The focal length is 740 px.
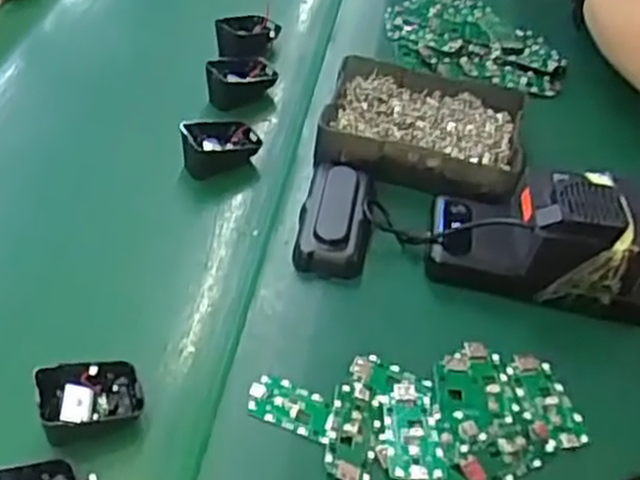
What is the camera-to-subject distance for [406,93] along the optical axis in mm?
704

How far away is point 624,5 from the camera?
734 millimetres

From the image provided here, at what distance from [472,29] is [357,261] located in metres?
0.365

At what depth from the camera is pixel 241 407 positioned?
0.495 meters

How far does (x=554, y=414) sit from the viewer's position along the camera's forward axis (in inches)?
20.84

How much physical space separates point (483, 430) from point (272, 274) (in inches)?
6.92

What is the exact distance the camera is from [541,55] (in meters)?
0.801

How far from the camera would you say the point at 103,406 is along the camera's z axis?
475 mm

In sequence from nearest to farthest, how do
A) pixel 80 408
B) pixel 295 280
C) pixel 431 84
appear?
pixel 80 408 → pixel 295 280 → pixel 431 84

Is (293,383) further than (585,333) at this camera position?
No

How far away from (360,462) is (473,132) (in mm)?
311

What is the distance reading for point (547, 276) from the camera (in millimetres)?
568

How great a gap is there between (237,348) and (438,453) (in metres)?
0.140

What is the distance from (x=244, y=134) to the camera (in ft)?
2.191

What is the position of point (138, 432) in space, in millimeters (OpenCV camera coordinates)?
(-118, 125, 475)

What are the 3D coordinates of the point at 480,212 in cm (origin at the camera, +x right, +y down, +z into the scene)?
(11.8, -2.3, 61.2)

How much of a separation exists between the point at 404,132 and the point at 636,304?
8.75 inches

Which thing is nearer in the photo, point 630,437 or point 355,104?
point 630,437

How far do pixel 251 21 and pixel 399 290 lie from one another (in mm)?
356

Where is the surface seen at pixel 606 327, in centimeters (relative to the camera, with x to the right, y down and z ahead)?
(19.4, 5.9, 58.7)

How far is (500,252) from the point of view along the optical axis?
57.0 cm

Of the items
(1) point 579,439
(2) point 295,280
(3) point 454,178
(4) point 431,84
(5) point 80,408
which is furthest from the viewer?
(4) point 431,84

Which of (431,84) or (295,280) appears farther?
(431,84)
